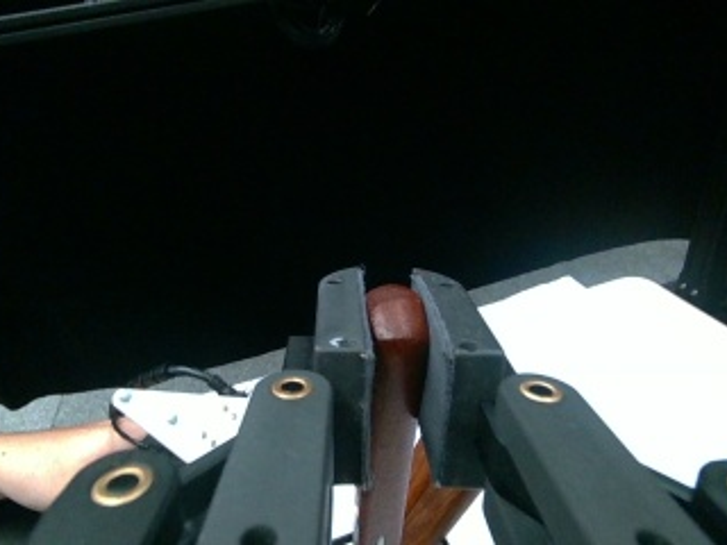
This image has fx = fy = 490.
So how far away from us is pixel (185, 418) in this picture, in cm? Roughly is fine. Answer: about 28 cm
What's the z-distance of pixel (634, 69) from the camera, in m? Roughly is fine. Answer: about 1.11 m
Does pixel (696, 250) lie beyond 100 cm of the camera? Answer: yes
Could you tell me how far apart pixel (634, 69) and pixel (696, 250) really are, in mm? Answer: about 560 mm
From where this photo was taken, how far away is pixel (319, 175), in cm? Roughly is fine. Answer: about 103 cm
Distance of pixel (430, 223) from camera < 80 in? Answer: yes
